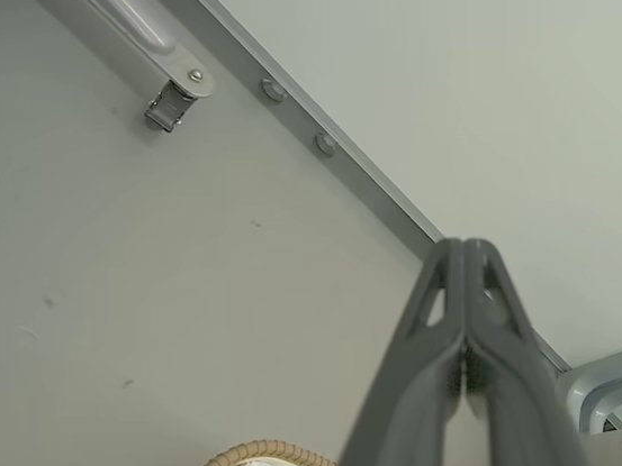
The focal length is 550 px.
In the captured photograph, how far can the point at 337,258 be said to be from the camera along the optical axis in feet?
2.33

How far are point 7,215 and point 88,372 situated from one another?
0.14 m

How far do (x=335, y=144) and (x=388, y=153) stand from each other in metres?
0.07

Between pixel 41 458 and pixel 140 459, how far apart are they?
2.78 inches

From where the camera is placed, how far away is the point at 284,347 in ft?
1.98

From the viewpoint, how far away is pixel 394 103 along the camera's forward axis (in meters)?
0.72

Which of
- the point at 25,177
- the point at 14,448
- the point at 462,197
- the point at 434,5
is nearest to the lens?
the point at 14,448

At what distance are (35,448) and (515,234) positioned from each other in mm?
608

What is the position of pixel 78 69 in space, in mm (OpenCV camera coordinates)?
(-215, -155, 596)

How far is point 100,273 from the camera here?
1.727 feet

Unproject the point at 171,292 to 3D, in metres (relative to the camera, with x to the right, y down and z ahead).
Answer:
(-0.126, 0.057, 0.558)

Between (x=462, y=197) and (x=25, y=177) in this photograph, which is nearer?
(x=25, y=177)

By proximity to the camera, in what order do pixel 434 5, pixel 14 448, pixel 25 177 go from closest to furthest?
1. pixel 14 448
2. pixel 25 177
3. pixel 434 5

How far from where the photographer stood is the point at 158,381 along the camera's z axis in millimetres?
515

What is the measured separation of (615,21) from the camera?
543 mm

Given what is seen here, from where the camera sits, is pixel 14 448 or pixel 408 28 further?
pixel 408 28

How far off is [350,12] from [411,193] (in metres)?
0.26

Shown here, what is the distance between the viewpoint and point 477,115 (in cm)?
68.3

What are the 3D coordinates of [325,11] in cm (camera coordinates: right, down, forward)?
(2.0, -26.4, 68.9)

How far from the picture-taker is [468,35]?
2.054 feet

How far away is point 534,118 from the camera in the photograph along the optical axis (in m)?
0.65

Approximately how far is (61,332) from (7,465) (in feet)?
0.34
